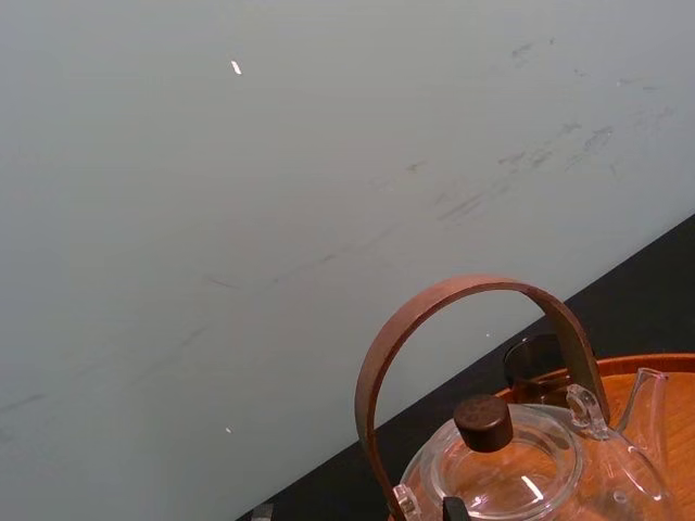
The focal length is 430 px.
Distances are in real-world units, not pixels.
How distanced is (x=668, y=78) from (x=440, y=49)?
301mm

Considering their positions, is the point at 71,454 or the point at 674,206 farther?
the point at 674,206

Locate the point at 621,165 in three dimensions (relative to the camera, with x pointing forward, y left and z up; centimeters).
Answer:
(48.6, -30.8, 10.9)

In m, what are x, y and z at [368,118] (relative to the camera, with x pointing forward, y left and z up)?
(0.382, -0.015, 0.126)

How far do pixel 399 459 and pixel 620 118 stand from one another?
43.4 centimetres

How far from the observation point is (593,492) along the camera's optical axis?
0.576ft

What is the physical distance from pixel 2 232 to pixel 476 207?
0.398m

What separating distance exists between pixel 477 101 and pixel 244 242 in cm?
25.9

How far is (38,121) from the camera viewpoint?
0.309m

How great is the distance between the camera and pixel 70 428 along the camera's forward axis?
32.1 cm

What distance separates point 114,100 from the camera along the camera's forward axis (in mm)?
321

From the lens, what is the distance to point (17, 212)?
12.24 inches

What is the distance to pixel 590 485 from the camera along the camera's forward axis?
6.98 inches

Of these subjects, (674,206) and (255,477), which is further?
(674,206)

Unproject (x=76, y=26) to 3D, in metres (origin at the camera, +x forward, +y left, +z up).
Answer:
(0.308, 0.198, 0.169)

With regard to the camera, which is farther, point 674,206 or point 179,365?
point 674,206

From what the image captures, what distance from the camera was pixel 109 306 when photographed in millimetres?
332

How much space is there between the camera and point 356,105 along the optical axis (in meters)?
0.377

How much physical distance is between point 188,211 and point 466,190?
0.258m

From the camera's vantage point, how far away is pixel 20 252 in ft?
1.026

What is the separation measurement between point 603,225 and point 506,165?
150mm
